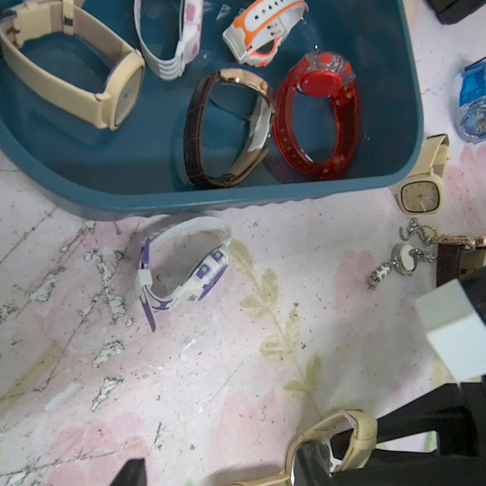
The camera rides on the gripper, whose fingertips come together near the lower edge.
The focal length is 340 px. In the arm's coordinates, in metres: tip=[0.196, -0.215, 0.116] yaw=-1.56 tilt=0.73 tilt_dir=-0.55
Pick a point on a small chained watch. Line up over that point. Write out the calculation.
Small chained watch: at (405, 254)
Going straight down, the gripper lands at: (139, 408)
Offset right in the image ≈ 0.222 m
Offset up in the image ≈ 0.103 m
Image right, in the arm's axes = (cos(yaw), sin(yaw)) = (cos(-1.56), sin(-1.56)) = (0.011, -1.000)
Image up, in the arm's axes = (-sin(yaw), cos(yaw)) = (1.000, 0.011)
Move = offset right × image right + offset up × image up = 0.222 × (0.011, -1.000) + 0.103 × (1.000, 0.011) = (0.105, -0.221) m
Goal = tip + move = (0.196, -0.215) + (0.105, -0.221) = (0.301, -0.436) m
Distance to move = √(0.105² + (-0.221)²) = 0.245 m
Lined up before the move (within 0.02 m)? 0.245 ≥ 0.02, so no
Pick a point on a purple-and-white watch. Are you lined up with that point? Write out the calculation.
Purple-and-white watch: at (196, 286)
Going straight down, the gripper lands at: (139, 408)
Offset right in the image ≈ 0.022 m
Offset up in the image ≈ 0.063 m
Image right, in the arm's axes = (cos(yaw), sin(yaw)) = (cos(-1.56), sin(-1.56)) = (0.011, -1.000)
Image up, in the arm's axes = (-sin(yaw), cos(yaw)) = (1.000, 0.011)
Move = offset right × image right + offset up × image up = 0.022 × (0.011, -1.000) + 0.063 × (1.000, 0.011) = (0.063, -0.021) m
Goal = tip + move = (0.196, -0.215) + (0.063, -0.021) = (0.259, -0.236) m
Distance to move = √(0.063² + (-0.021)²) = 0.066 m
Lined up (within 0.02 m)? 0.066 ≥ 0.02, so no
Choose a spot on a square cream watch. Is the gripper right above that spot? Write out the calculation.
Square cream watch: at (419, 192)
Going straight down, the gripper lands at: (139, 408)
Offset right in the image ≈ 0.224 m
Offset up in the image ≈ 0.150 m
Image right, in the arm's axes = (cos(yaw), sin(yaw)) = (cos(-1.56), sin(-1.56)) = (0.011, -1.000)
Image up, in the arm's axes = (-sin(yaw), cos(yaw)) = (1.000, 0.011)
Move = offset right × image right + offset up × image up = 0.224 × (0.011, -1.000) + 0.150 × (1.000, 0.011) = (0.152, -0.222) m
Goal = tip + move = (0.196, -0.215) + (0.152, -0.222) = (0.348, -0.437) m
Distance to move = √(0.152² + (-0.222)²) = 0.269 m
Lined up (within 0.02 m)? 0.269 ≥ 0.02, so no
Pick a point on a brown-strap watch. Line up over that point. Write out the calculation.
Brown-strap watch: at (229, 76)
Going straight down, the gripper lands at: (139, 408)
Offset right in the image ≈ 0.035 m
Offset up in the image ≈ 0.173 m
Image right, in the arm's axes = (cos(yaw), sin(yaw)) = (cos(-1.56), sin(-1.56)) = (0.011, -1.000)
Image up, in the arm's axes = (-sin(yaw), cos(yaw)) = (1.000, 0.011)
Move = offset right × image right + offset up × image up = 0.035 × (0.011, -1.000) + 0.173 × (1.000, 0.011) = (0.173, -0.033) m
Goal = tip + move = (0.196, -0.215) + (0.173, -0.033) = (0.369, -0.248) m
Distance to move = √(0.173² + (-0.033)²) = 0.176 m
Lined up before the move (within 0.02 m)? 0.176 ≥ 0.02, so no
